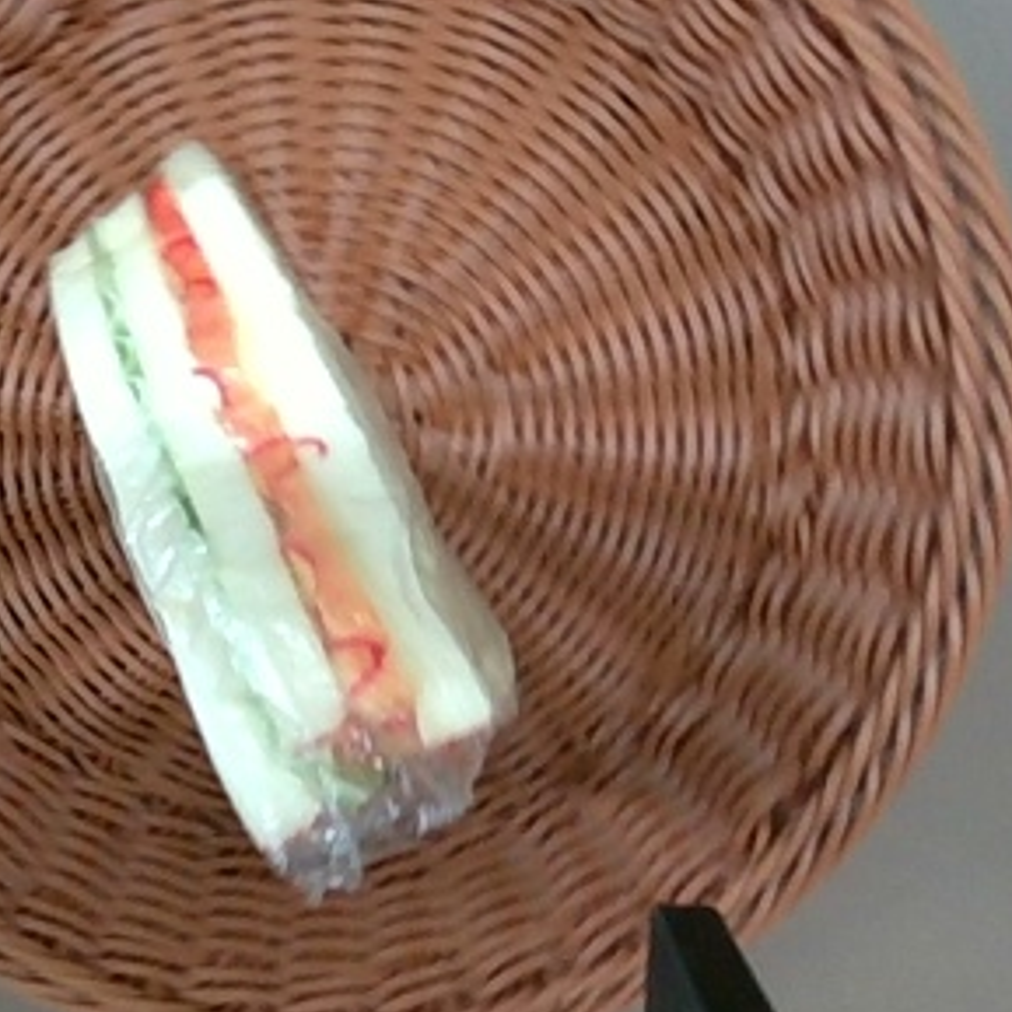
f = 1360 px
(1) Hit the wrapped sandwich sideways toward the farthest side edge of the frame. Which way is that, right or left?
Solution: right
(2) On a crowded shelf, which would be harder to squeeze into a gap, the wrapped sandwich or the round wicker basket near (733, 162)?
Solution: the round wicker basket
